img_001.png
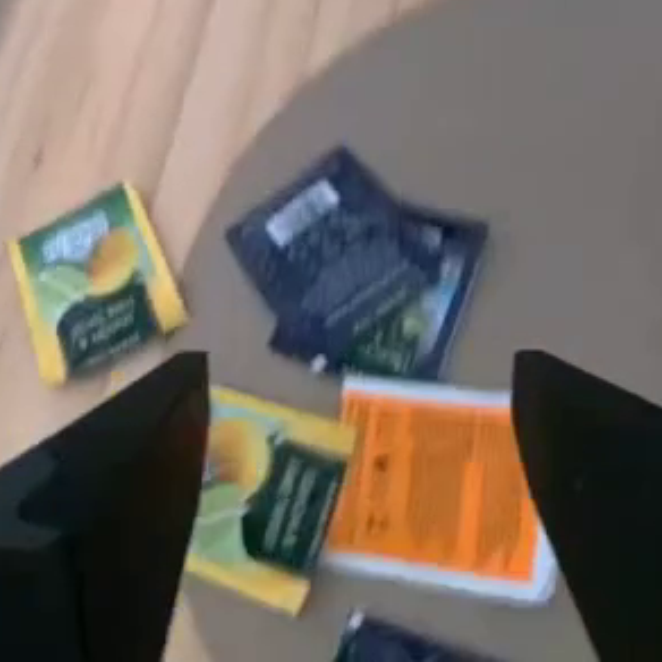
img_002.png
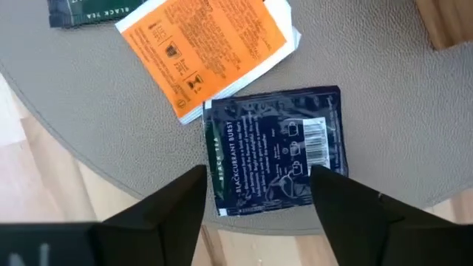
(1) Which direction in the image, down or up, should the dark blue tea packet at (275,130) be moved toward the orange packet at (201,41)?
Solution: up
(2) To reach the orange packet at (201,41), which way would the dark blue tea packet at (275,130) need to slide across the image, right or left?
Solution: left
